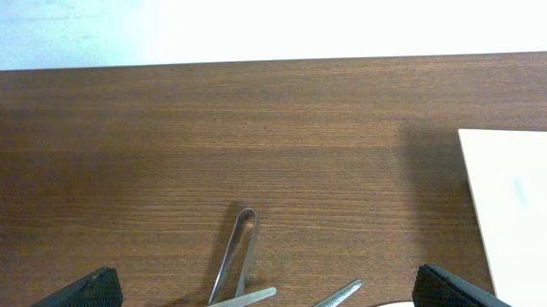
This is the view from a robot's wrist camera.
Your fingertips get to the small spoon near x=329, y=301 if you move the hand 5.7 centimeters to the right, 16.6 centimeters down and 13.9 centimeters forward.
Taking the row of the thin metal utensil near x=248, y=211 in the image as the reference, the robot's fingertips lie below it.
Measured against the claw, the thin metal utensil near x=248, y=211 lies left.
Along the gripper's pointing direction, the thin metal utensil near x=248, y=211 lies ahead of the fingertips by 21.7 centimeters.
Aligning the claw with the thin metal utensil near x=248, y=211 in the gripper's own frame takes 2.4 centimeters to the left and 11.6 centimeters down.
